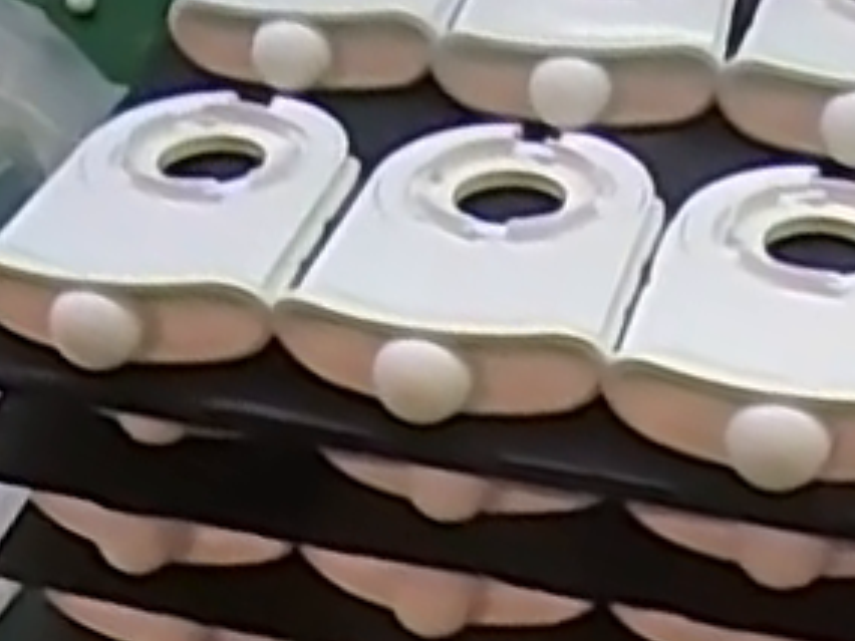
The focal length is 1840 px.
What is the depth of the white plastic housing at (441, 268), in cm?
33.6
